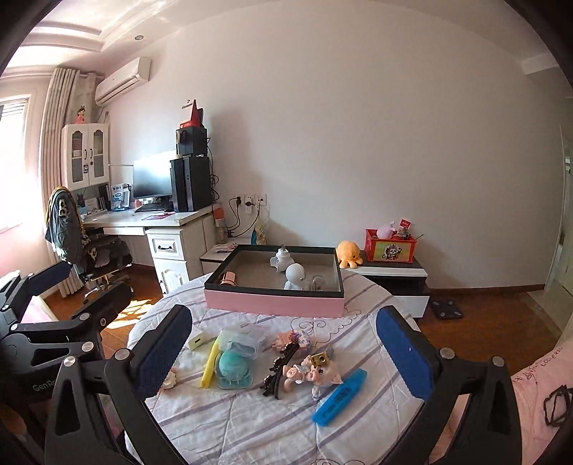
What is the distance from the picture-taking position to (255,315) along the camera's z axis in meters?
0.426

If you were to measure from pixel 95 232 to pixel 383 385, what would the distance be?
2195mm

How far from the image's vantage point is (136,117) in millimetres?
1560

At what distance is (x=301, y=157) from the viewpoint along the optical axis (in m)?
1.455

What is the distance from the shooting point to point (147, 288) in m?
1.790

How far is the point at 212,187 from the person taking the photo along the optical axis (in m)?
1.641

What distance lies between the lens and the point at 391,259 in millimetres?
1339

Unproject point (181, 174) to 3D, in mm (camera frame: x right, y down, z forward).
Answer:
(-661, -462, 1289)

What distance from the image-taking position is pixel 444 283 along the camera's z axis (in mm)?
1518

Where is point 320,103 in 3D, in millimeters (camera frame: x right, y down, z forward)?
(268, -991, 1304)

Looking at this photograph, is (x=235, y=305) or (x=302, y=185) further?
(x=302, y=185)

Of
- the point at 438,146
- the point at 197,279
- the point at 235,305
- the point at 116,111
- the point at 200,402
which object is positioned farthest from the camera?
the point at 116,111

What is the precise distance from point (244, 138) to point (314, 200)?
0.691 meters

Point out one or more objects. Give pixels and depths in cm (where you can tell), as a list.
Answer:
- black clip [278,372]: 27.0 cm
- blue highlighter [340,397]: 22.6 cm
- rose-gold can [228,277]: 48.4 cm
- teal toy [233,365]: 27.1 cm
- clear glass jar [317,283]
- orange plush [347,254]: 130.4 cm

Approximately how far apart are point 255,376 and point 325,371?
0.338 feet

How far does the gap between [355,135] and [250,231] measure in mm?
1046

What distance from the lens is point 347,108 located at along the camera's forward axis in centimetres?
127.9

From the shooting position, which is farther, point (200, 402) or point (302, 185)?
point (302, 185)
